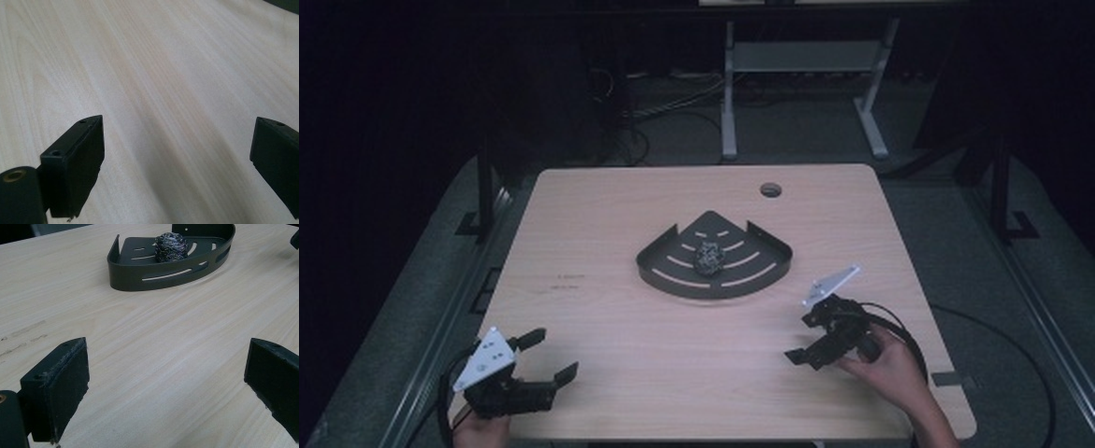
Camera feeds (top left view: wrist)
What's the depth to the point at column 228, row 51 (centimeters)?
That's 14.1 centimeters.
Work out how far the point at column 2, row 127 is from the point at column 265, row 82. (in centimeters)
The distance is about 19.4 centimeters.
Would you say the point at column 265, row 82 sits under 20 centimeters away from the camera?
yes
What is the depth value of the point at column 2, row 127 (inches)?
6.2 inches.
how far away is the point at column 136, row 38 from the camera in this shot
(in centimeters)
15.8 centimeters, roughly.
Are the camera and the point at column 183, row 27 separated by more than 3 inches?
yes
